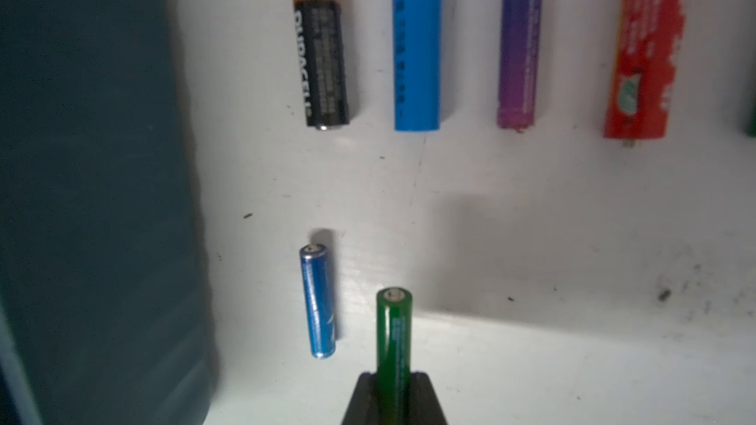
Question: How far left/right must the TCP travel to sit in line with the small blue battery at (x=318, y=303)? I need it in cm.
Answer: Left: 2.6 centimetres.

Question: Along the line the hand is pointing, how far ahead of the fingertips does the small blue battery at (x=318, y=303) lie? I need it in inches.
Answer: 1.1 inches.

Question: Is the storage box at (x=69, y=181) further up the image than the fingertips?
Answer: Yes.

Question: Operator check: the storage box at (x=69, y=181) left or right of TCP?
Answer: Left.

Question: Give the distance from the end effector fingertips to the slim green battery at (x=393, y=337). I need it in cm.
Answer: 2.4 centimetres.

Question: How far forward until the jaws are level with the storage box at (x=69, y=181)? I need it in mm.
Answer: 8 millimetres.

